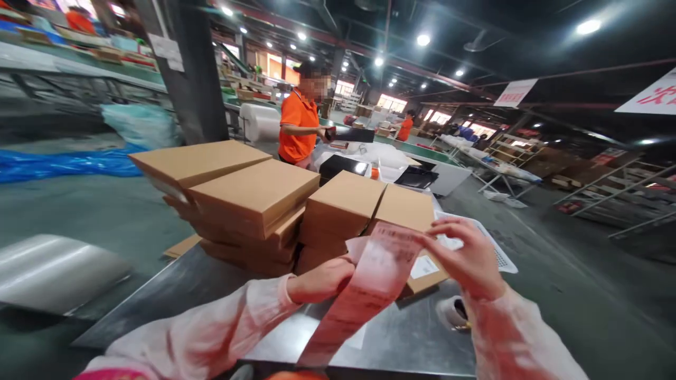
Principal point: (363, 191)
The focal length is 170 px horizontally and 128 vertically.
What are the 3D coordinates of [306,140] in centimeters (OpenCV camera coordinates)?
(-42.8, -51.0, 126.6)

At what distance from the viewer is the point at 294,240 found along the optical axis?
1.483ft

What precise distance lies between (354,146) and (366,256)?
195.8cm

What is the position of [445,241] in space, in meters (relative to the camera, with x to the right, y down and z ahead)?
(0.104, 0.083, 0.211)

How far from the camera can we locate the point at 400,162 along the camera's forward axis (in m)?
1.709

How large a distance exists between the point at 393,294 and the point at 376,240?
0.104 metres

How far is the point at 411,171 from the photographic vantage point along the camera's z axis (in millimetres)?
1118

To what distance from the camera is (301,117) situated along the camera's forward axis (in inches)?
43.34

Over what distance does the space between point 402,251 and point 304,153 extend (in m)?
1.320

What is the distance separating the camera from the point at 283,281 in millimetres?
235

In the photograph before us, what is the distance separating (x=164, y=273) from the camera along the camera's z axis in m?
0.469

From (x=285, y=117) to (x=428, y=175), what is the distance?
1.066 m

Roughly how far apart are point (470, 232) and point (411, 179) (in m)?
1.042

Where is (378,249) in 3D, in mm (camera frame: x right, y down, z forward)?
(23, 113, 244)

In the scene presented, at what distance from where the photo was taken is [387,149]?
1949mm

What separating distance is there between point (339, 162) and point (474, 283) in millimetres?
845

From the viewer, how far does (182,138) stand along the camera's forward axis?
2.136m

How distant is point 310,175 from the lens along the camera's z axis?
1.342 feet
